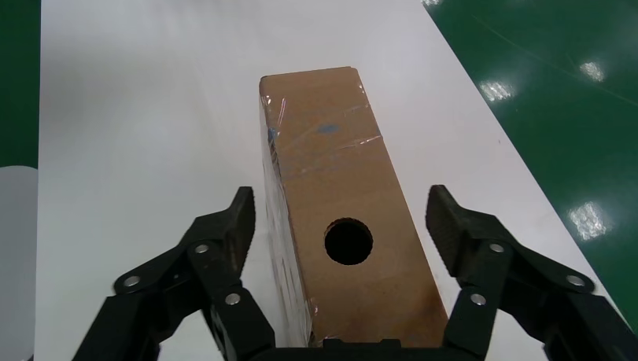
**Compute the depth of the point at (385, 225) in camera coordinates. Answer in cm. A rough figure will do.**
14 cm

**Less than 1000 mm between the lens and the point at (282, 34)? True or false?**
true

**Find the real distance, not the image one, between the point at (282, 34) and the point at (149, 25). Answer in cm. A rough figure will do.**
19 cm

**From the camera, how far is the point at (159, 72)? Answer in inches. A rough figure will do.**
18 in

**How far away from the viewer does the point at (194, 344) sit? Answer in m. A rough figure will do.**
0.32 m

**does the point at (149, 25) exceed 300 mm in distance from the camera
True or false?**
true

